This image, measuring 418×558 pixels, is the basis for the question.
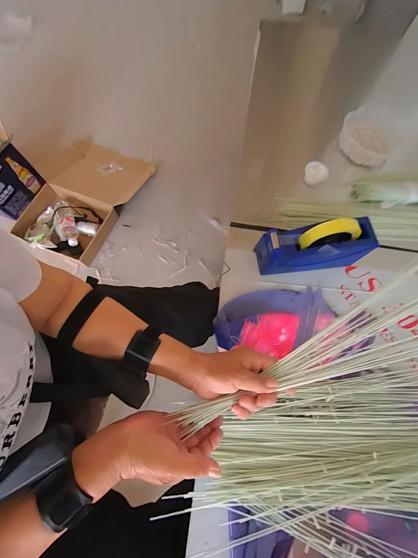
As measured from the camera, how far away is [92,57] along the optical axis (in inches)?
36.06

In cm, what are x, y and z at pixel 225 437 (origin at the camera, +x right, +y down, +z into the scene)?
(2.7, 25.9, 36.0)

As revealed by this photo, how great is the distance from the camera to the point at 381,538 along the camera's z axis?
33.6 cm

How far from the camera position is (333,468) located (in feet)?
1.15

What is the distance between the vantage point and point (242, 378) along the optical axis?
10.71 inches

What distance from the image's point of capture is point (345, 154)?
1.888ft

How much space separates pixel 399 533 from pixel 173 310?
1.645 feet

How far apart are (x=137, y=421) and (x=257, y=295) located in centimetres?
30.3

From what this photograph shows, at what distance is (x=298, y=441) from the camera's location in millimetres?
364

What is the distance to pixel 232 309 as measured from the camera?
1.450ft

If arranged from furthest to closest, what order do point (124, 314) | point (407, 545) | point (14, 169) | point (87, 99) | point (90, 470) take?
1. point (87, 99)
2. point (14, 169)
3. point (407, 545)
4. point (124, 314)
5. point (90, 470)

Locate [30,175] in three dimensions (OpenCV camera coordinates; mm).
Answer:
(-765, -442, 945)

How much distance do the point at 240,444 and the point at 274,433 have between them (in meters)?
0.06

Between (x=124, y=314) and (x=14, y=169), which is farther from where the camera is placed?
(x=14, y=169)

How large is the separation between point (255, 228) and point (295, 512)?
1.650 feet

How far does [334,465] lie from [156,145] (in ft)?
4.35

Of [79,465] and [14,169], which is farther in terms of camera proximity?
[14,169]

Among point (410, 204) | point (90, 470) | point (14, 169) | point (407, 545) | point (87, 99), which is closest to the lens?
point (90, 470)

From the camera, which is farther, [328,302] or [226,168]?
[226,168]

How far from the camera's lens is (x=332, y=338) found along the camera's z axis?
0.30 metres

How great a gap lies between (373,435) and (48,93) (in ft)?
6.27

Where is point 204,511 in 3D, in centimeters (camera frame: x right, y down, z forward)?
(-0.7, 38.0, 36.2)

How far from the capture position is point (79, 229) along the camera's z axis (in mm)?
943
